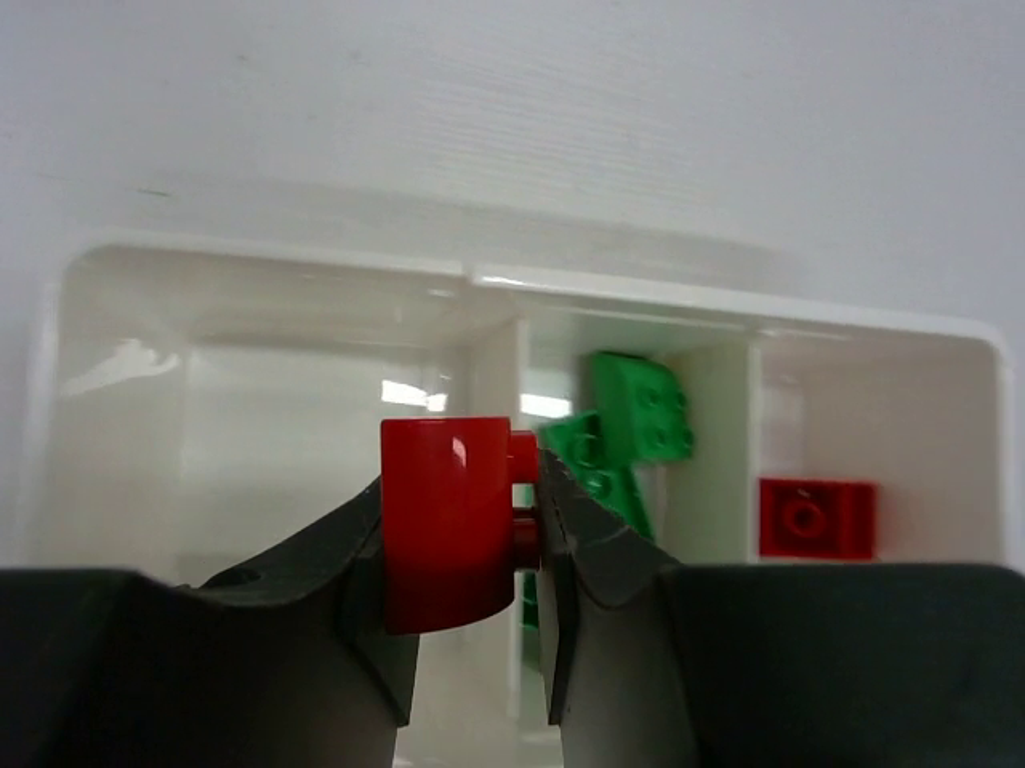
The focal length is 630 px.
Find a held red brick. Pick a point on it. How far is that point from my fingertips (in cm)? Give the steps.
Where the fingertips would meet: at (491, 461), depth: about 14.9 cm
Held red brick: at (433, 552), depth: about 9.9 cm
Ahead = object depth - fingertip depth = 9.9 - 14.9 = -5.0 cm
Right of the fingertips: about -0.7 cm
Down from the fingertips: about 0.9 cm
Straight-line distance = sqrt(ahead^2 + right^2 + down^2) = sqrt((-5.0)^2 + (-0.7)^2 + 0.9^2) = 5.1 cm
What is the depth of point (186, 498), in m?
0.230
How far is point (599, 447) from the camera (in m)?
0.257
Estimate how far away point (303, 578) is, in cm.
7.4
